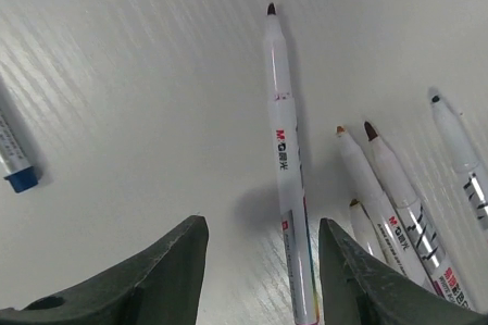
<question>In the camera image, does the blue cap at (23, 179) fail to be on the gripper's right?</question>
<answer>yes</answer>
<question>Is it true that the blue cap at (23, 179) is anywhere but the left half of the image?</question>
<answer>no</answer>
